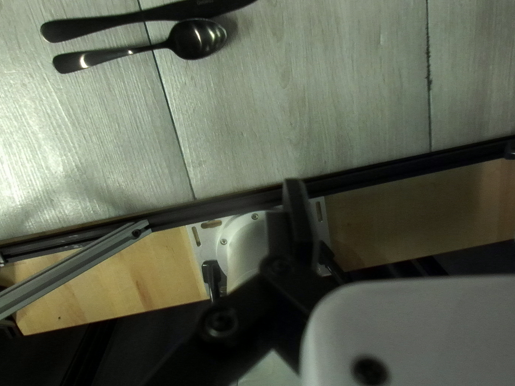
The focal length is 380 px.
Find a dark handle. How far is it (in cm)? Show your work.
Location: (63, 30)
Edge pixels: (41, 33), (143, 18)
Apparent size = sqrt((143 - 41)^2 + (33 - 18)^2) = 103 px
Actual size ≈ 11.3 cm
Distance = focal length * actual size / apparent size = 380 * 11.3 / 103 = 41.7 cm
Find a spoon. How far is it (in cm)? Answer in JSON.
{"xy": [196, 39], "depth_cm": 40.2}
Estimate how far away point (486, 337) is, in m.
0.070
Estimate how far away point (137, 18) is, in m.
0.408
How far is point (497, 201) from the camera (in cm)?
51.1
